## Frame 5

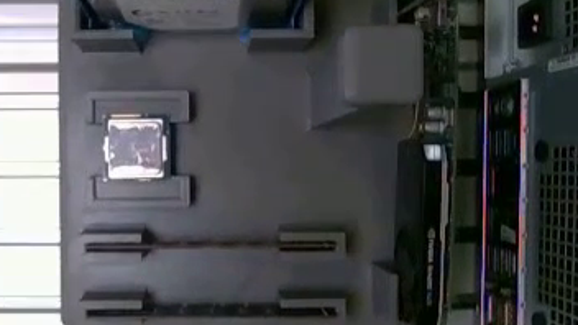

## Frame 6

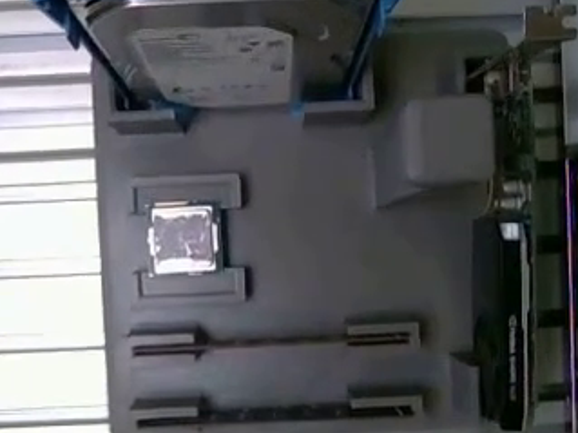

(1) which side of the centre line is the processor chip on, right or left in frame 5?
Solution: left
